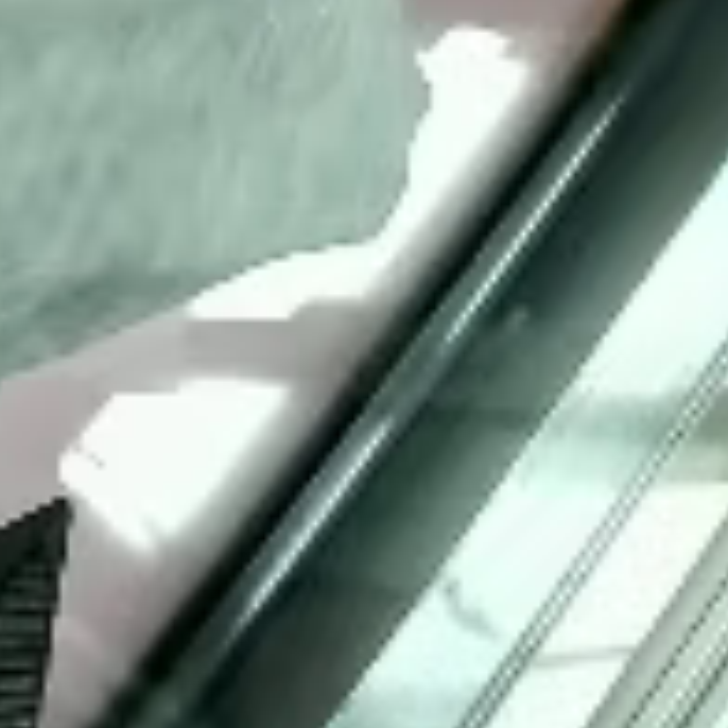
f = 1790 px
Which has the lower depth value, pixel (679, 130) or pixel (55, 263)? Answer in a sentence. Of pixel (679, 130) and pixel (55, 263), the camera is closer to pixel (55, 263).
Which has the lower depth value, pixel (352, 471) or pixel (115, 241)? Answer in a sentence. Of pixel (352, 471) and pixel (115, 241), the camera is closer to pixel (115, 241).
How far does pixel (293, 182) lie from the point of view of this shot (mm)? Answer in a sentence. The scene depth at pixel (293, 182) is 315 mm.
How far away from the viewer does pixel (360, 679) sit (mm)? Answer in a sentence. From where the picture was taken, pixel (360, 679) is about 357 mm away.
